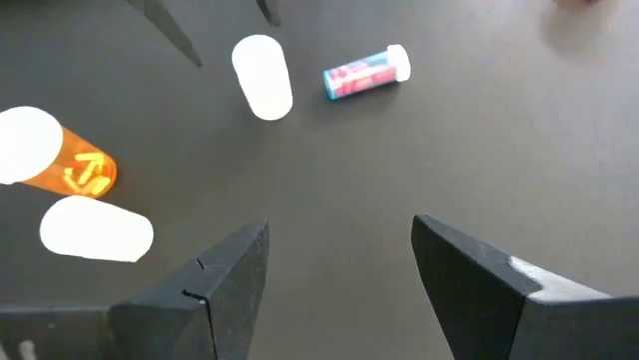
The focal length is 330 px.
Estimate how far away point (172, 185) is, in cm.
24.5
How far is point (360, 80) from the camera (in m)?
0.25
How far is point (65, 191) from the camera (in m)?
0.22
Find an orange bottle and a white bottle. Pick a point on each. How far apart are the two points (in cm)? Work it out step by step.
Orange bottle: at (60, 159), depth ≈ 19.4 cm
White bottle: at (95, 230), depth ≈ 18.1 cm
Offset in the image plane ≈ 5.0 cm
Depth offset = 19.4 − 18.1 = 1.3 cm
Straight-line distance = √(offset in the image plane² + depth offset²) = √(5.0² + 1.3²) = 5.2 cm
